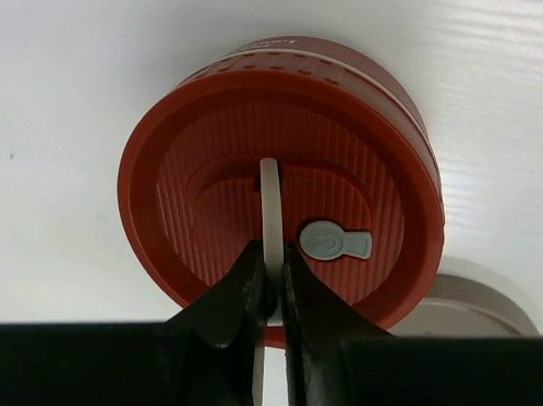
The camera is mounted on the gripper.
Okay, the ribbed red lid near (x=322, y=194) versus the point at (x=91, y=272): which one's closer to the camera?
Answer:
The ribbed red lid near (x=322, y=194) is nearer.
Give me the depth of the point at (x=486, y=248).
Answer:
Close to 19.7 centimetres.
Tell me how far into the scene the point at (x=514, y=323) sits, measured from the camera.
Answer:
It's 20.4 centimetres away.
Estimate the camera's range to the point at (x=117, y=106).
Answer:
Maybe 20.4 centimetres.
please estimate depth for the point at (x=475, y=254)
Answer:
It's roughly 20.0 centimetres from the lens.
